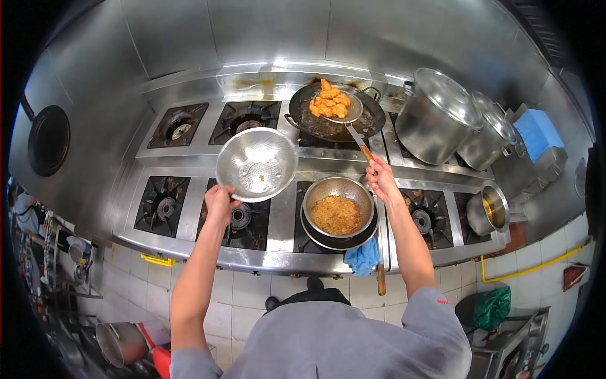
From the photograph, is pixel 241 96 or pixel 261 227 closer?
pixel 261 227

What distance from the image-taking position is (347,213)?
700mm

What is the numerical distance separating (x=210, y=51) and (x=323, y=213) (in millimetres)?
991

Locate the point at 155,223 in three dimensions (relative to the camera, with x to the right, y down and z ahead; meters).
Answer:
(-0.676, 0.148, 0.671)

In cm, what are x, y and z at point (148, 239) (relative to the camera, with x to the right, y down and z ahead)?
(-68.7, 21.2, 62.6)

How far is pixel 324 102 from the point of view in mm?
660

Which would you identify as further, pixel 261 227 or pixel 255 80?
pixel 255 80

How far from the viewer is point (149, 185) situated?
2.453 feet

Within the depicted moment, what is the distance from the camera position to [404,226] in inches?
17.14

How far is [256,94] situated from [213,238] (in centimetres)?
80.4

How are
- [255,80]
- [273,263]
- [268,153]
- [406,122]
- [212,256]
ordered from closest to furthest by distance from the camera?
[212,256] < [268,153] < [273,263] < [406,122] < [255,80]

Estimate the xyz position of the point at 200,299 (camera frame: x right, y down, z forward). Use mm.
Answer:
(-203, 209, 290)

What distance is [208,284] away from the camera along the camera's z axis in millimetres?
335

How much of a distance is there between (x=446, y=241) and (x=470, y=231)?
0.234 meters

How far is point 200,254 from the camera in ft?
1.118

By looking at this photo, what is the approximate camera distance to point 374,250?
68.8 cm

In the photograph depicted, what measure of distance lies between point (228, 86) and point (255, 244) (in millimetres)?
782

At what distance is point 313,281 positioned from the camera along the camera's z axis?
4.342 ft

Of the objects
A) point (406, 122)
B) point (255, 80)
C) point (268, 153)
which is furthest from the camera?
point (255, 80)

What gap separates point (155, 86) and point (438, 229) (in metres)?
1.754

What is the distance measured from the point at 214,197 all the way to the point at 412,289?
507mm

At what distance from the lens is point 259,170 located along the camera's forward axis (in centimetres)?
58.4

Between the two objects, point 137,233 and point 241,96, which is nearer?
point 137,233
